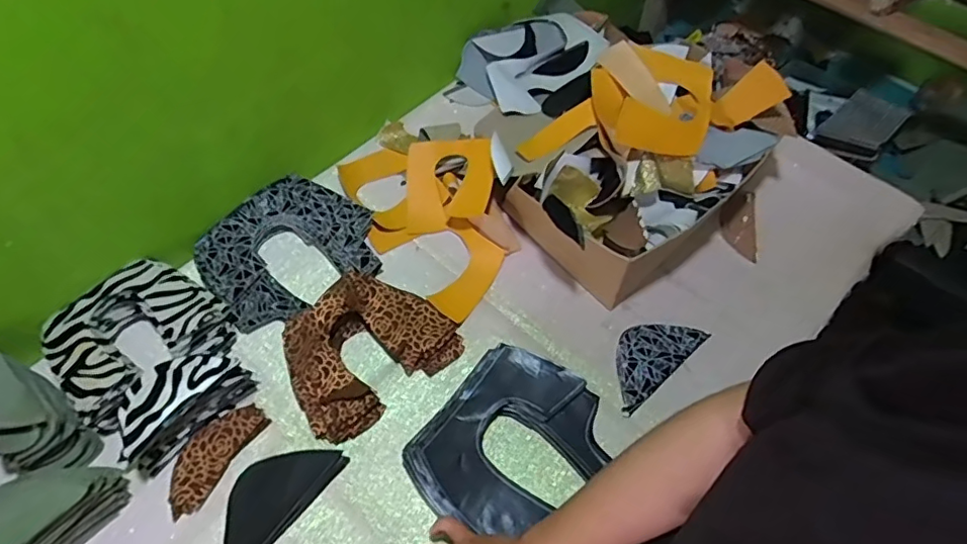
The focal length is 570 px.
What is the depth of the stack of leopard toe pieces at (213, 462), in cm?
56.9
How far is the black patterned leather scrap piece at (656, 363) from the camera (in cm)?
64.7
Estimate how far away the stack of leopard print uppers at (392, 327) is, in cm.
62.2
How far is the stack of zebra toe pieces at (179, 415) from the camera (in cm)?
56.3
